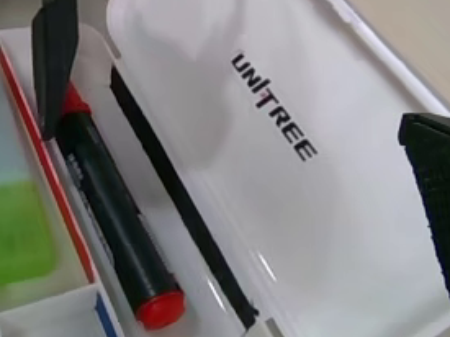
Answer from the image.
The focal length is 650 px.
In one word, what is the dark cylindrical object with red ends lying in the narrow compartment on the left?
Marker
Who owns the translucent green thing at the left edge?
I can't tell from the photo who owns it.
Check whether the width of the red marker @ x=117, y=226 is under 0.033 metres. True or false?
True
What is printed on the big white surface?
The word "UNITREE" is printed on it in mostly dark capital letters.
